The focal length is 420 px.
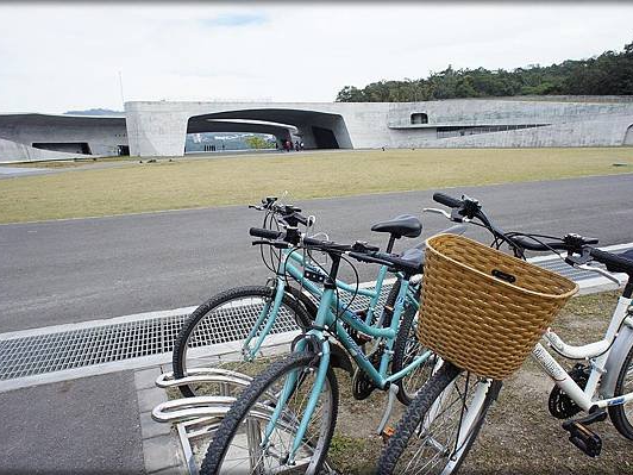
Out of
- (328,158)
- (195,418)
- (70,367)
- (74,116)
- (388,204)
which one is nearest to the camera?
(195,418)

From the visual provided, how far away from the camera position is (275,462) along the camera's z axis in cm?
203

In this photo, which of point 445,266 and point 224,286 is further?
point 224,286

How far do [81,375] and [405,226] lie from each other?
103 inches

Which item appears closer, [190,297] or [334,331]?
[334,331]

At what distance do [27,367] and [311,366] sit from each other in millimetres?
2687

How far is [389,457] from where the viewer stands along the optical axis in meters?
1.62

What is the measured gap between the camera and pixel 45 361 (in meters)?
3.39

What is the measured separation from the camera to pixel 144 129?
45213 mm

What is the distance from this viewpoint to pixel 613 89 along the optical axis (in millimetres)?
56725

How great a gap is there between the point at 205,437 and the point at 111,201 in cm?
1082

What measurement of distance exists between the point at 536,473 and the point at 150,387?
8.06 ft

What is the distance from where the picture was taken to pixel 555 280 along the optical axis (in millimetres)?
1710

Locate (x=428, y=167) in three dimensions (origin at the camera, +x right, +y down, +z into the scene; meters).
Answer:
(5.37, -3.35, 19.76)

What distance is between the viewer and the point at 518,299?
56.1 inches

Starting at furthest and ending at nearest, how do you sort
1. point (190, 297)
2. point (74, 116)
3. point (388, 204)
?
1. point (74, 116)
2. point (388, 204)
3. point (190, 297)

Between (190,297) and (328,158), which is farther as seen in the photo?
(328,158)

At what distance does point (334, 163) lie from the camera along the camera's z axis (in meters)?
24.8

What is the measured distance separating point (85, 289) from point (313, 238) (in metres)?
3.99

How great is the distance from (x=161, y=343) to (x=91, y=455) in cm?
127

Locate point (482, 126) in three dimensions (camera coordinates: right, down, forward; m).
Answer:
(19.94, -13.28, 49.59)

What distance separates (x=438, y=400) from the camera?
184cm

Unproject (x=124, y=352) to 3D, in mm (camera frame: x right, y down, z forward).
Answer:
(-1581, 951, 3482)
